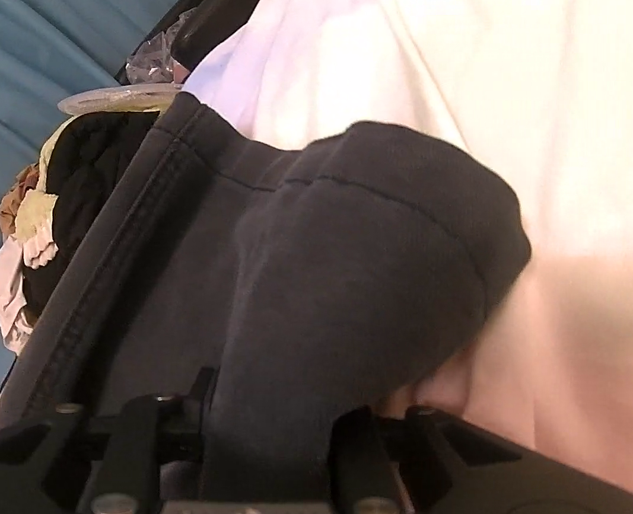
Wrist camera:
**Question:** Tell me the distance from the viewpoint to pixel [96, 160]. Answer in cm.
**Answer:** 81

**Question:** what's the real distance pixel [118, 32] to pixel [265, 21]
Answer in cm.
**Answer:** 111

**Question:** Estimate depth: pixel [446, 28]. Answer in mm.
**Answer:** 187

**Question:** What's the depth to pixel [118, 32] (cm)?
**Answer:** 115

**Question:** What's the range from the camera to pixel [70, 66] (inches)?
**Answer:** 43

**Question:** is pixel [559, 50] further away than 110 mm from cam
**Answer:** yes

